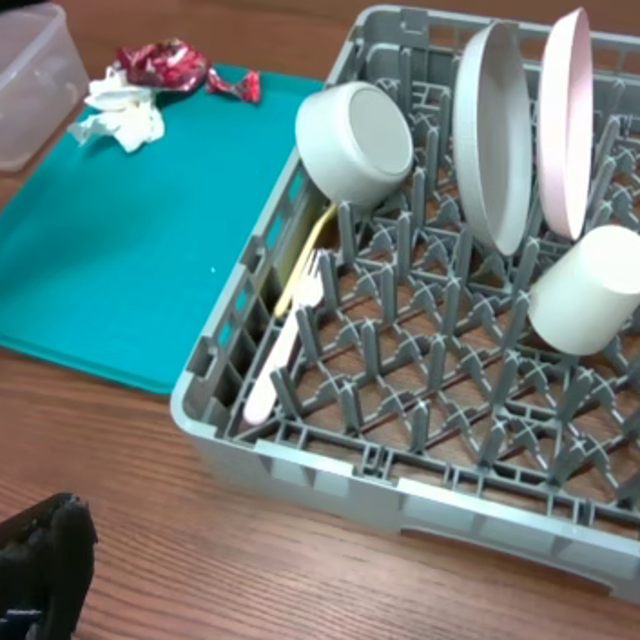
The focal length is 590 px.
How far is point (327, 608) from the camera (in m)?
0.416
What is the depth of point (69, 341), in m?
0.541
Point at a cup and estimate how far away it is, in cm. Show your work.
Location: (586, 294)
Edge pixels: (562, 257), (624, 320)
Apparent size = √((624 − 562)² + (320 − 257)²) = 88 px
True size ≈ 6.2 cm
Distance = focal length × true size ÷ apparent size = 590 × 6.2 ÷ 88 = 41.6 cm
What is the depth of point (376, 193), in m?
0.522
